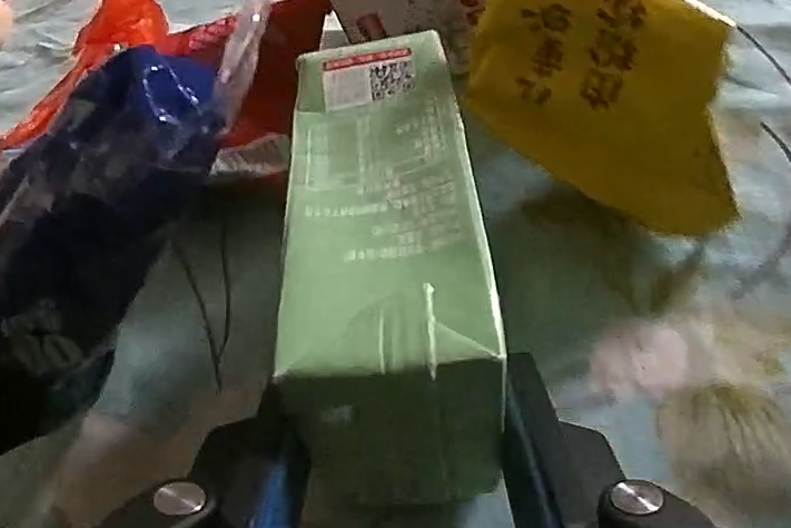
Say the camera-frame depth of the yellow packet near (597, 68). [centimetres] Around 12.8 centimetres.
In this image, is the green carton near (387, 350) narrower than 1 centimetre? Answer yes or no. No.
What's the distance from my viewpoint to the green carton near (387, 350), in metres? Around 0.092 metres.
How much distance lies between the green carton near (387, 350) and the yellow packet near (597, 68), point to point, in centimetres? Around 7.1 centimetres.
